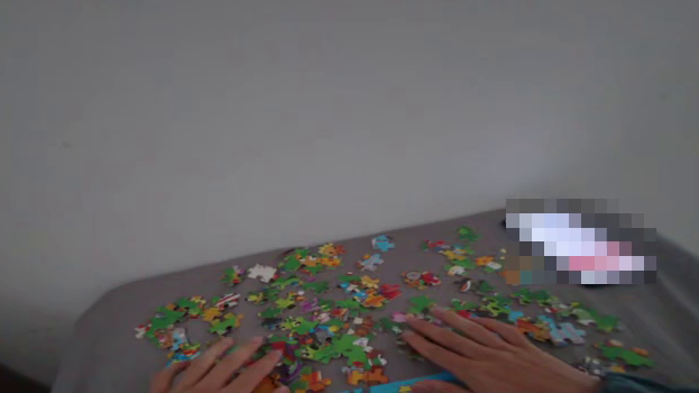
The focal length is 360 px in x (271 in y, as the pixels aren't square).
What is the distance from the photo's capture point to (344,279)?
1.372 feet

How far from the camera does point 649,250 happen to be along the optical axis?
0.421 m

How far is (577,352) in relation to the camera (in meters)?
0.304

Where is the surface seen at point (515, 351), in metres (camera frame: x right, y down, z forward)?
(0.131, 0.158, 0.264)

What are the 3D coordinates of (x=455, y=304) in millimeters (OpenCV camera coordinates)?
(113, 150, 369)

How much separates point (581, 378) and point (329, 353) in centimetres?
19.7

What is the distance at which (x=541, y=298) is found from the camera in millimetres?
371

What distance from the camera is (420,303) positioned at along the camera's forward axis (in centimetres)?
37.2

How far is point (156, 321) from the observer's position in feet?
1.153

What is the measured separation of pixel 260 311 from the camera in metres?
0.366

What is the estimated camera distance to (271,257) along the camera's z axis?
45.6 centimetres

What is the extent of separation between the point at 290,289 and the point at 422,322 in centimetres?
16.0

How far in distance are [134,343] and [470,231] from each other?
17.62 inches

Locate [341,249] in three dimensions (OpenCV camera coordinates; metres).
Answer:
(-0.010, 0.094, 0.474)

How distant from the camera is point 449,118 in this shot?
121.9 centimetres
